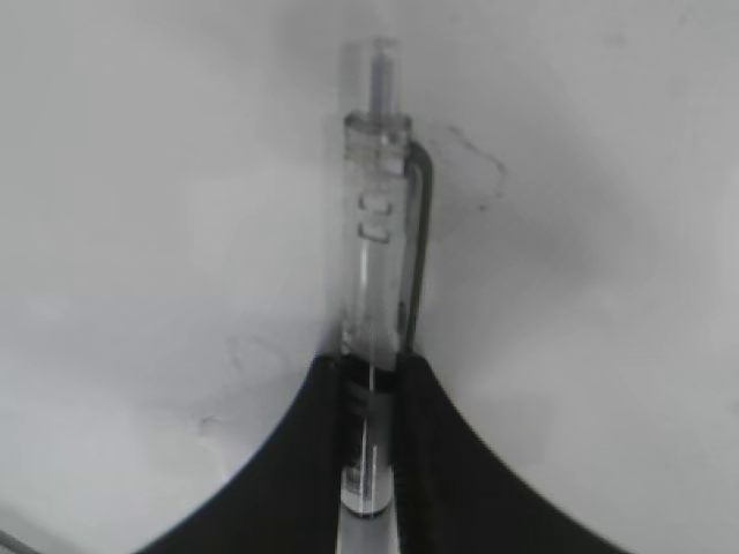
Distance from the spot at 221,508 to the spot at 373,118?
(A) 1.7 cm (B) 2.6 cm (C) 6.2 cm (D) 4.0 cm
(C)
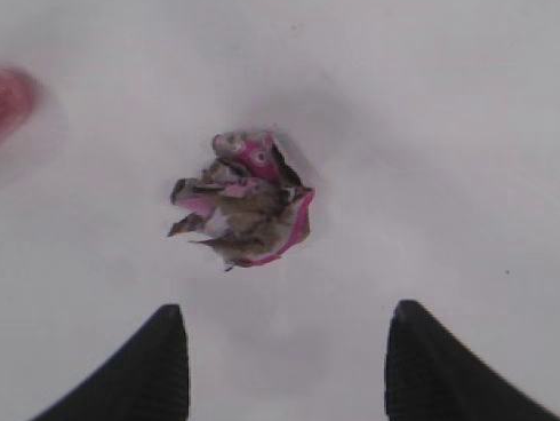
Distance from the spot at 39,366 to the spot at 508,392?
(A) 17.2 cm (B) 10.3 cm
(A)
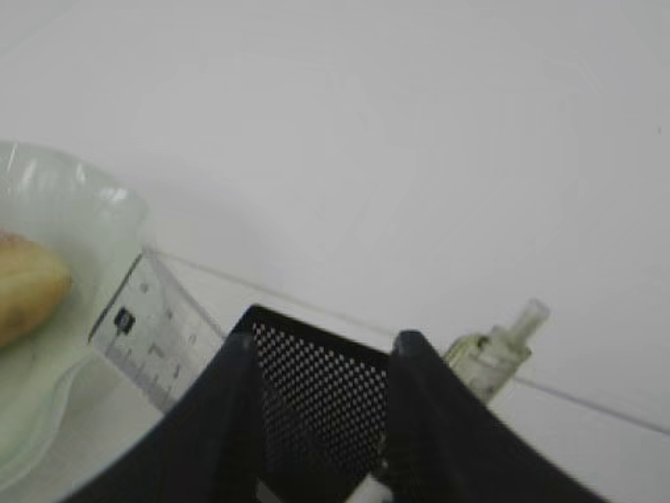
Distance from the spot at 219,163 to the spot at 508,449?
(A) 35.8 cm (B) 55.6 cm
(A)
